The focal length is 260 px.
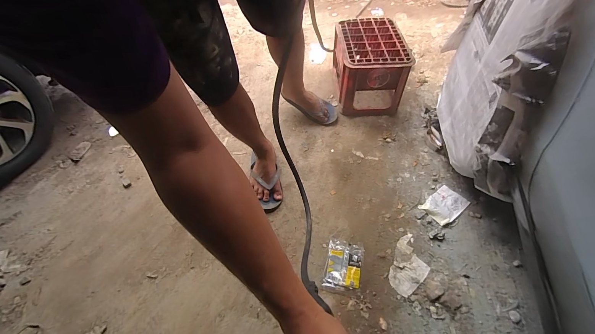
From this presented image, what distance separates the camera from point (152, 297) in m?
0.797

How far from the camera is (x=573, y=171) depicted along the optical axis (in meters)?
0.420

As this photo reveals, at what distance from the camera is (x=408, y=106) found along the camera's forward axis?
1216mm

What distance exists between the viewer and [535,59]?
51.5 centimetres

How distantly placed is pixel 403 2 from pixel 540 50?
68.85 inches

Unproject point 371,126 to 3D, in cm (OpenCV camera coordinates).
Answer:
(32.8, -17.9, 115.5)

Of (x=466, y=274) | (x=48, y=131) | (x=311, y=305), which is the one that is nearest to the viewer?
(x=311, y=305)

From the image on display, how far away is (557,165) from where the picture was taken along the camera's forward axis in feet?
1.478

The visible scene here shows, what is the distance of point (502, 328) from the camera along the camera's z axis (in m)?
0.696

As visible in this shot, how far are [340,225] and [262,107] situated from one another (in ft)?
2.249

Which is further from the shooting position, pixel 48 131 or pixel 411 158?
pixel 48 131

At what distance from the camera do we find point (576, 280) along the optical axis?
38.6 cm

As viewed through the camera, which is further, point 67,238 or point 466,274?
point 67,238

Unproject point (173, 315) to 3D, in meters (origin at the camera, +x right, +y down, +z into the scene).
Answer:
(-0.363, 0.433, 0.759)

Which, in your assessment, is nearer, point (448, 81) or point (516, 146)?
point (516, 146)

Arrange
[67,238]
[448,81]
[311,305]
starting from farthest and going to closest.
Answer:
1. [448,81]
2. [67,238]
3. [311,305]

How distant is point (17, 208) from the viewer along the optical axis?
99.6 centimetres

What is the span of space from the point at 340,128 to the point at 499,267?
2.432 feet

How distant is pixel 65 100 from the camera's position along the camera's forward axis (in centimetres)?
135.5

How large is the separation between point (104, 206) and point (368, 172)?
3.369 ft

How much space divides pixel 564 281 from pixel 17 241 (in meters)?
1.507

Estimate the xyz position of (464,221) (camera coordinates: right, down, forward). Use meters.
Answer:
(0.561, 0.183, 0.875)

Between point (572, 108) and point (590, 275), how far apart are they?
0.265 metres
